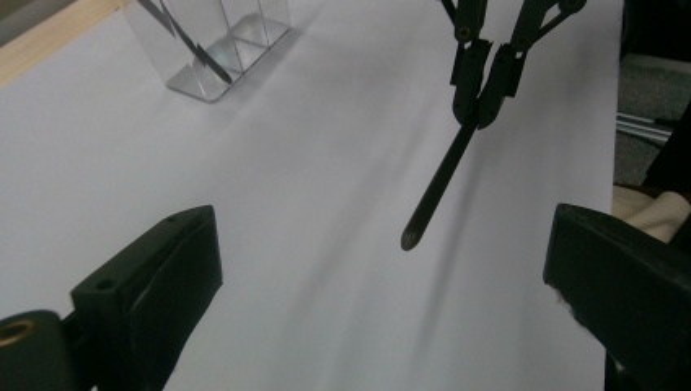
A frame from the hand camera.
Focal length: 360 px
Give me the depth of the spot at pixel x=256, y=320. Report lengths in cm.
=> 19.8 cm.
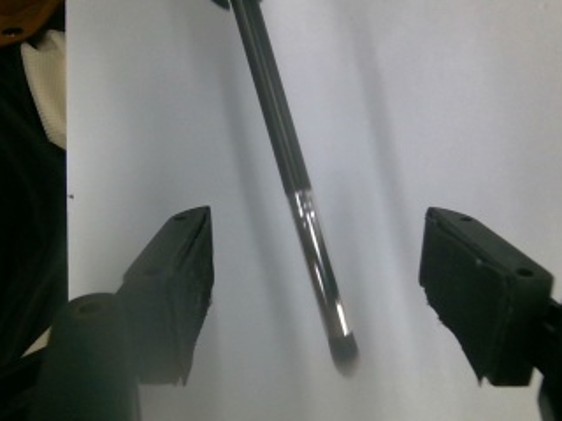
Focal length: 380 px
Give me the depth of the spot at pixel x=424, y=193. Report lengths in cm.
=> 16.5 cm.
